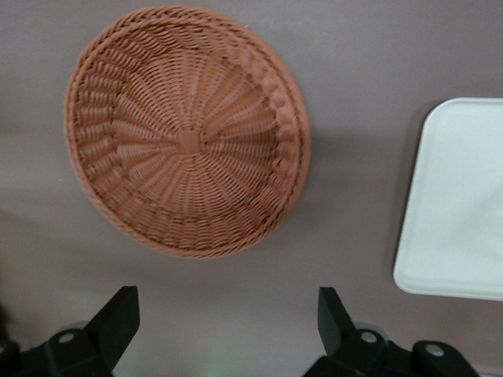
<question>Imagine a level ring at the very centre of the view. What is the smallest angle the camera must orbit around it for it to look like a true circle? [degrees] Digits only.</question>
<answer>21</answer>
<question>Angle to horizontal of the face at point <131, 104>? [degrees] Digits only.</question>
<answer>9</answer>
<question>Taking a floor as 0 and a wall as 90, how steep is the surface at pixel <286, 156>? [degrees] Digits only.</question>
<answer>61</answer>
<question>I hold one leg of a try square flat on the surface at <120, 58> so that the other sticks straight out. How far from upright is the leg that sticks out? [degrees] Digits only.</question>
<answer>63</answer>
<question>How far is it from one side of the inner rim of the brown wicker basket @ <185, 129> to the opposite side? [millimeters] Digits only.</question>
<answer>272</answer>
